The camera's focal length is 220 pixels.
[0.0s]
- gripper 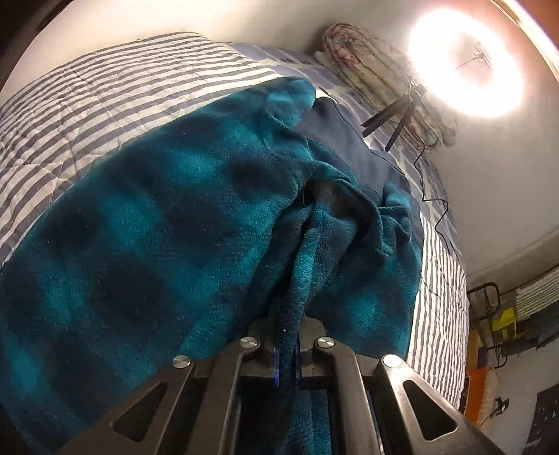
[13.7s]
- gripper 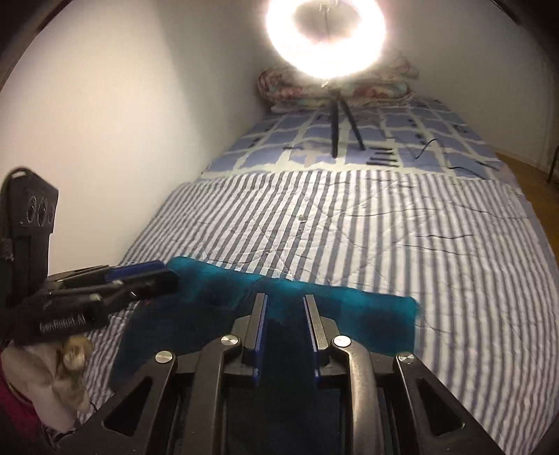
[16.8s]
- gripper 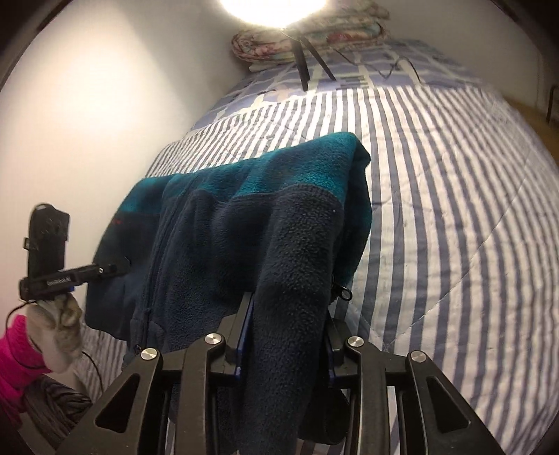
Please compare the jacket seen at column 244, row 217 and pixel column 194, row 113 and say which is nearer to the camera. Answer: The jacket seen at column 244, row 217
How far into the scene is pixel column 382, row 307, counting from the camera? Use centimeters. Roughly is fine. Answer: 16 cm
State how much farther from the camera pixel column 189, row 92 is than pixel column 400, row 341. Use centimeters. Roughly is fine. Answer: 49 cm
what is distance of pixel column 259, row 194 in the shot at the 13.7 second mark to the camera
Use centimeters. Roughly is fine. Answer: 46 cm
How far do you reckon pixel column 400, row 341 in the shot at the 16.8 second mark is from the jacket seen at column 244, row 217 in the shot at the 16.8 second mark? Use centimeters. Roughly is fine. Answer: 15 cm
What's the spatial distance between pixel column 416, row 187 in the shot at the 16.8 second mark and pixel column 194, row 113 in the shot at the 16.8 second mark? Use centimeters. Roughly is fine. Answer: 79 cm
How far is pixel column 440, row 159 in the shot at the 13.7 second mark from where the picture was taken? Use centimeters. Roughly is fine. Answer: 41 cm
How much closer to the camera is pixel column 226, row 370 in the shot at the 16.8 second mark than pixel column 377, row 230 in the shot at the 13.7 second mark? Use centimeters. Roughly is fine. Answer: 25 cm
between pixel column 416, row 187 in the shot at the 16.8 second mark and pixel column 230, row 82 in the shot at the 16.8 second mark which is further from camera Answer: Pixel column 230, row 82 in the shot at the 16.8 second mark
